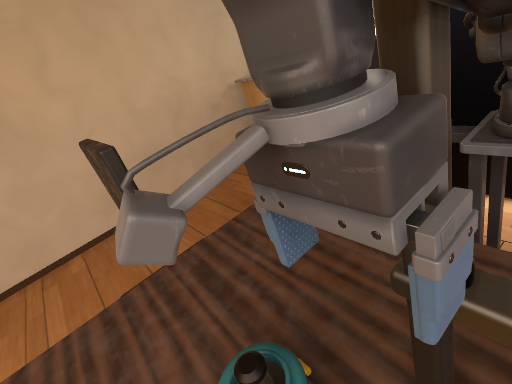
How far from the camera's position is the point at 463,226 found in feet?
0.43

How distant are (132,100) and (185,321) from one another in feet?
8.68

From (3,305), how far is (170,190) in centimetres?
167.5

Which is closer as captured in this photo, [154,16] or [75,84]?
[75,84]

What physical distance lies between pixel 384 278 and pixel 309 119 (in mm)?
559

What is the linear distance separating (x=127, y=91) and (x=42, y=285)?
185.2cm

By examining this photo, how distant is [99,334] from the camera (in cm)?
69.9

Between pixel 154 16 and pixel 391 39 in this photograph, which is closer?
pixel 391 39

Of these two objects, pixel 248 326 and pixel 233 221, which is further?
pixel 233 221

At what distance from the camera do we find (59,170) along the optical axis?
255.3cm

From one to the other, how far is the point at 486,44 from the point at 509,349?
0.41 m

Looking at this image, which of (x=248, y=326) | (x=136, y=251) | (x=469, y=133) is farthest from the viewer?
(x=469, y=133)

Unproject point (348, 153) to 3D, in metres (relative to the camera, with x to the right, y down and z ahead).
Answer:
(0.036, -0.015, 0.115)

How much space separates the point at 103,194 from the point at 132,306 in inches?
93.02

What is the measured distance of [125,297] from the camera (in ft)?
2.59

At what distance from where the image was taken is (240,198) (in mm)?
2731

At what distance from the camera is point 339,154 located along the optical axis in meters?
0.12

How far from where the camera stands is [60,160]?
2544 millimetres

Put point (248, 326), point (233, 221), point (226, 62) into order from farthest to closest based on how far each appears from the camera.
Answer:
point (226, 62) → point (233, 221) → point (248, 326)

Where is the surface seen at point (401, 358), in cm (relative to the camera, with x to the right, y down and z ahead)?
(22.2, 25.5, 45.0)

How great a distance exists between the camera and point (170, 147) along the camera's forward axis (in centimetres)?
11.8

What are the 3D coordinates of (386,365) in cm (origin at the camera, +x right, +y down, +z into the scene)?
(19.9, 26.4, 44.8)

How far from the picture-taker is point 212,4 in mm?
3092
